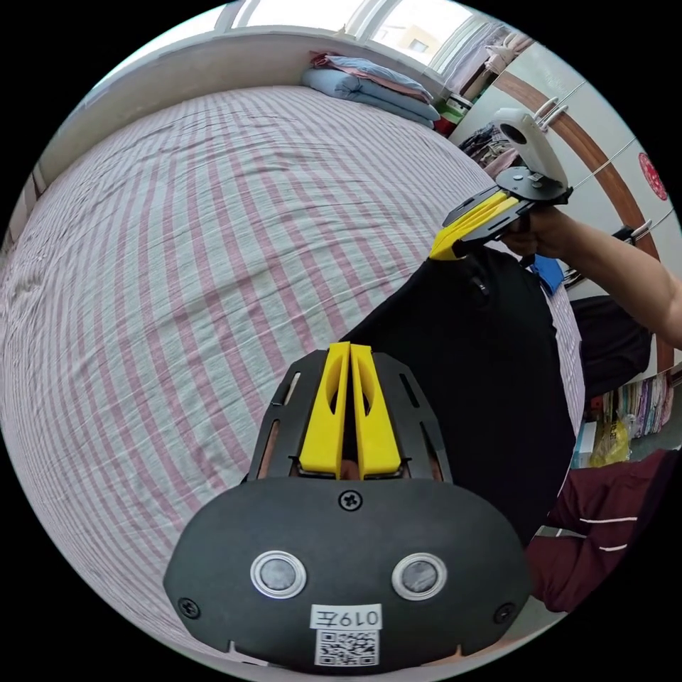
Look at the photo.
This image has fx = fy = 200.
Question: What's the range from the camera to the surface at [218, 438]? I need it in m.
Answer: 0.150 m

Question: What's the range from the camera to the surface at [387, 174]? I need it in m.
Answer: 0.356 m

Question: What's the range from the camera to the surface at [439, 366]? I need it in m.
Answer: 0.273 m

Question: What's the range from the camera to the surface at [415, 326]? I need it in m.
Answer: 0.259 m

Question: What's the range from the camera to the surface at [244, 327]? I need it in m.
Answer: 0.179 m

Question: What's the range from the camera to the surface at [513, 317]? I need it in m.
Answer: 0.326 m

